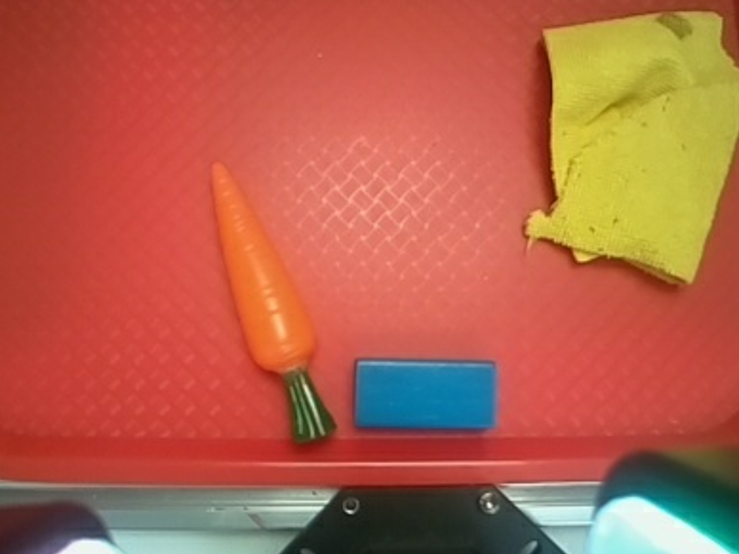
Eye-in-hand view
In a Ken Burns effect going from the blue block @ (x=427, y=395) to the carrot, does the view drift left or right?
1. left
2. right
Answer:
1
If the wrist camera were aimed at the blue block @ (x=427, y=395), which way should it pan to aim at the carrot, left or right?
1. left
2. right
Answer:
1
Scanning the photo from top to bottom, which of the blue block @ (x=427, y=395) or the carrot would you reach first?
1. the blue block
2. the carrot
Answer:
2
